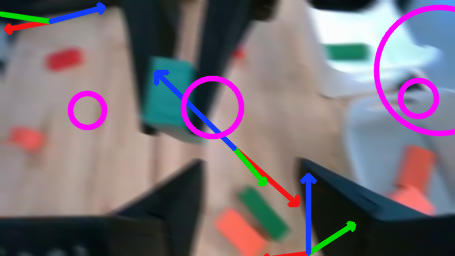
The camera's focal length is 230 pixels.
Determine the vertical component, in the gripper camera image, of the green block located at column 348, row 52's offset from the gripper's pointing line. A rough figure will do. Up by 41 millimetres.
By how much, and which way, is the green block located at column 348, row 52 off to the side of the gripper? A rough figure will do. Right by 190 millimetres.
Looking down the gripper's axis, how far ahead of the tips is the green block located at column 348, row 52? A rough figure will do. 319 millimetres.
